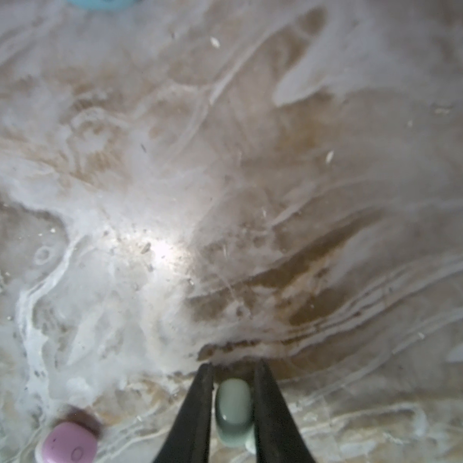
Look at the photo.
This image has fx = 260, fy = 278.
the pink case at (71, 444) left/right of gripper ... left
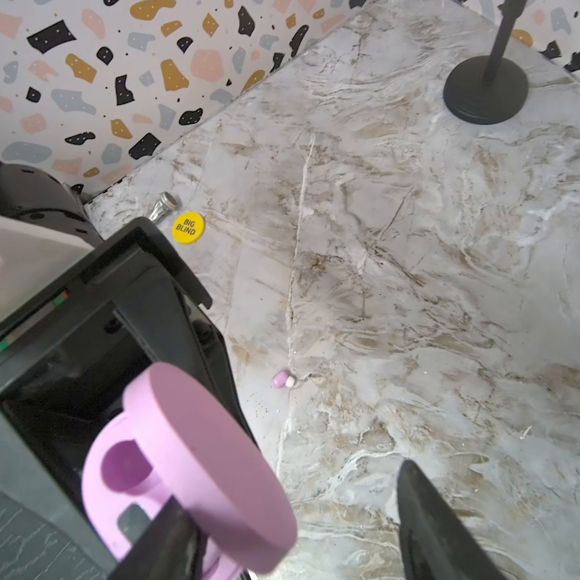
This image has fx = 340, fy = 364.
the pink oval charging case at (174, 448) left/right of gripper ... left
